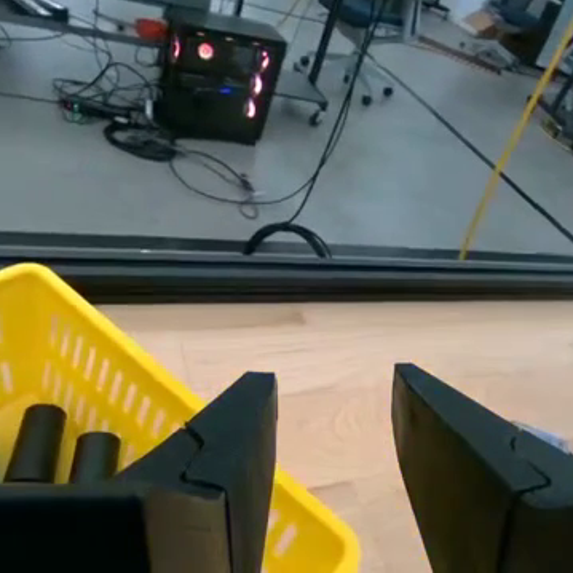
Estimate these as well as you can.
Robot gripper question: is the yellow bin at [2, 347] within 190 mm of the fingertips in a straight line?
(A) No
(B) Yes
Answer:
B
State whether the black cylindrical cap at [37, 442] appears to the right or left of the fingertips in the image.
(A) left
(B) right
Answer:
A
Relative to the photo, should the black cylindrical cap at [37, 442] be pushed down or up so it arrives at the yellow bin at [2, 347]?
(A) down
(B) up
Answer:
B
